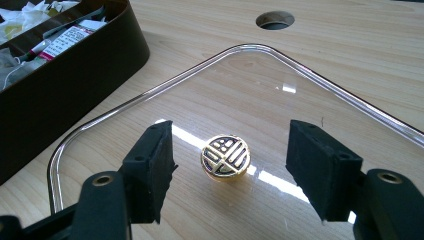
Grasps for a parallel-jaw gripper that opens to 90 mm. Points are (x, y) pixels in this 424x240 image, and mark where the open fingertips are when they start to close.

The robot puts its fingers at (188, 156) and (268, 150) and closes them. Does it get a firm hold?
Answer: Yes

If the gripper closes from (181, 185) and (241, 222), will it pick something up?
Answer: No

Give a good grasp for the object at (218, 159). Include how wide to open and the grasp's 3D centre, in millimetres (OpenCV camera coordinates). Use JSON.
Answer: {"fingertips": [[192, 178], [264, 162]], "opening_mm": 54, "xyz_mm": [12, 37, 158]}

